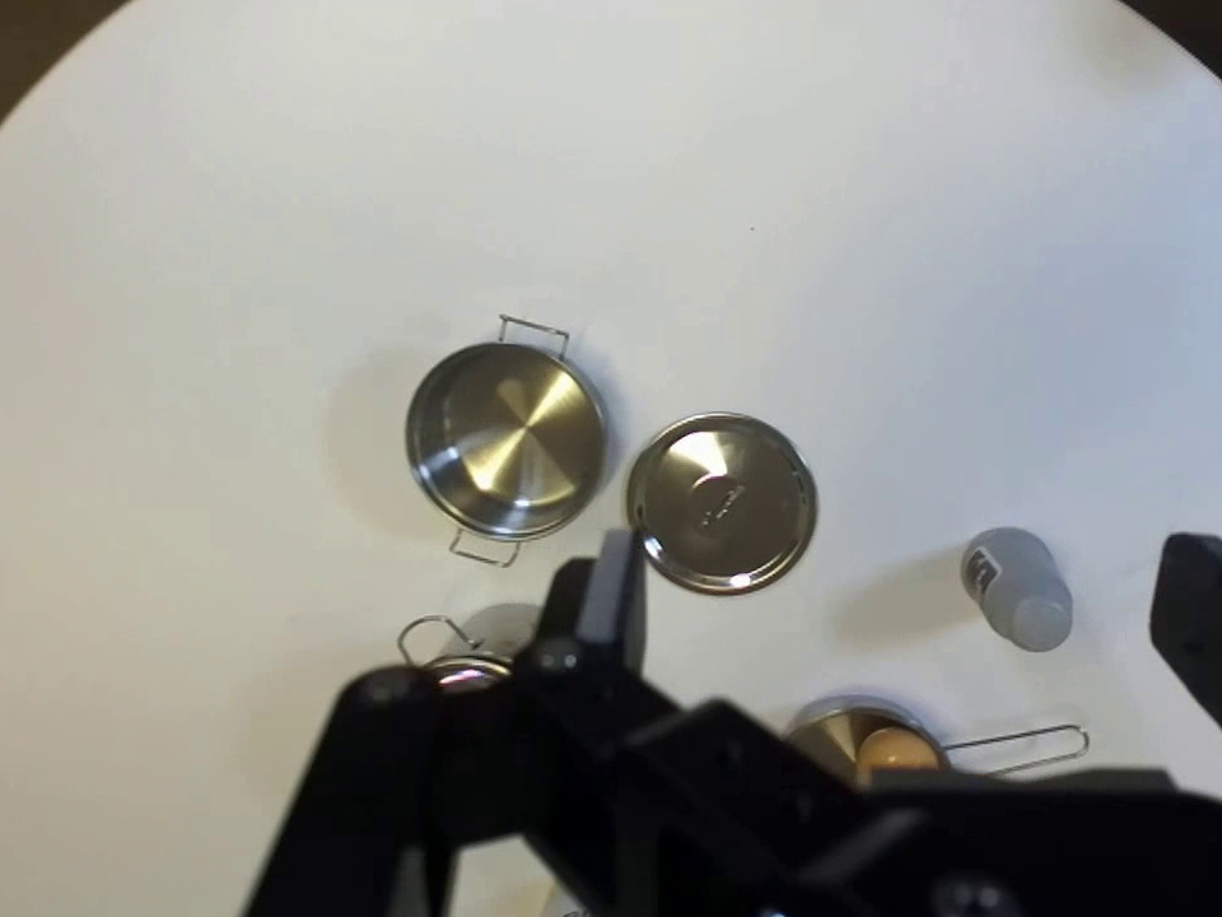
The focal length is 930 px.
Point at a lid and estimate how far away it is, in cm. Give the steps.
Location: (722, 488)
Edge pixels: (681, 420), (763, 584)
Size in pixels = √((763 - 681)² + (584 - 420)²) = 183 px
True size ≈ 9.7 cm
Distance = focal length · true size / size in pixels = 930 · 9.7 / 183 = 49.3 cm
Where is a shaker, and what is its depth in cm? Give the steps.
Location: (1016, 587)
Edge pixels: (983, 613), (1055, 565)
Size in pixels = √((1055 - 983)² + (613 - 565)²) = 87 px
True size ≈ 4.2 cm
Distance = focal length · true size / size in pixels = 930 · 4.2 / 87 = 44.9 cm
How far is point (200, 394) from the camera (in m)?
0.503
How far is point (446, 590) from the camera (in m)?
0.517
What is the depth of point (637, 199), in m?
0.456
